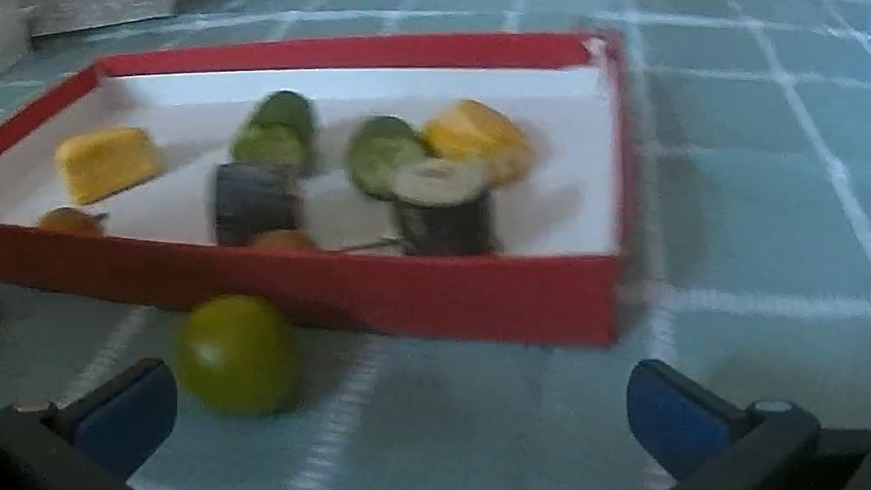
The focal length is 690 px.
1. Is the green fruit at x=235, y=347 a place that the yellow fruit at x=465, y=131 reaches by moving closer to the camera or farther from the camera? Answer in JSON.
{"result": "closer"}
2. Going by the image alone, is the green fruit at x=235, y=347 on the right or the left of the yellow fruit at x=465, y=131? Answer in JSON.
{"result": "left"}
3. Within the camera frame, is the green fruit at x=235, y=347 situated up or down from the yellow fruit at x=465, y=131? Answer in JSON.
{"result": "down"}
